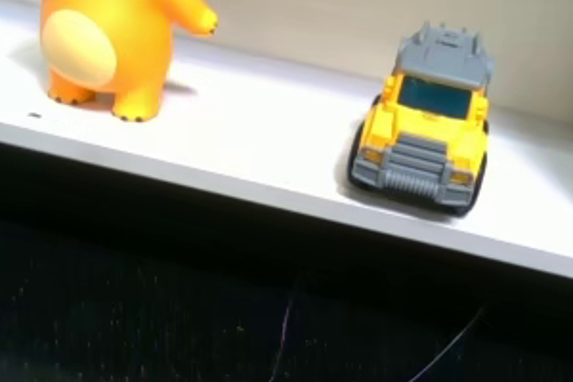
the yellow toy truck located at 421,138 real width ... 5.2 cm
the yellow toy truck located at 421,138 depth ... 27.2 cm
